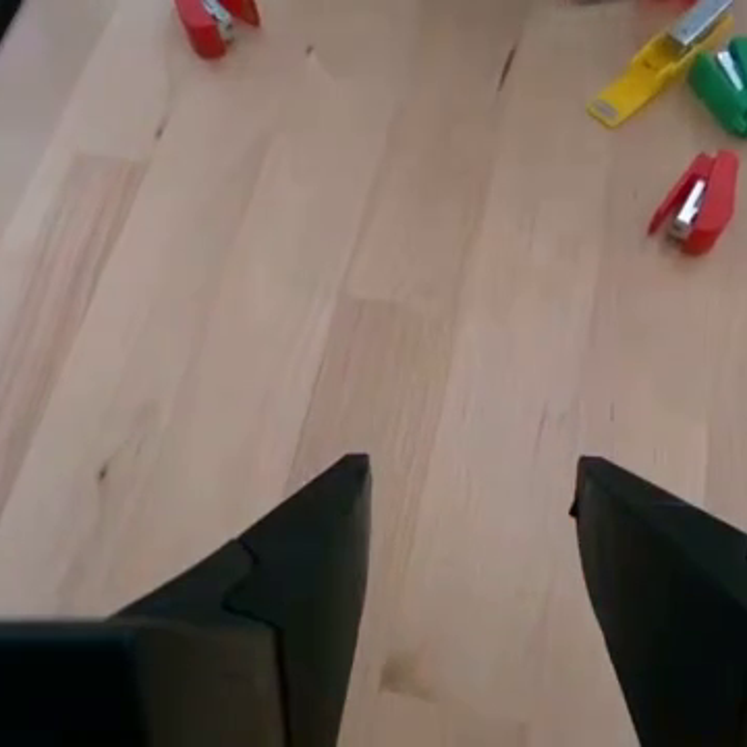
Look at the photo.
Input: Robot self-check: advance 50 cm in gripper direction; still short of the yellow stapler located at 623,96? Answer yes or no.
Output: No
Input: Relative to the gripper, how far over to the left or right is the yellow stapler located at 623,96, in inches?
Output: 3.0 in to the right
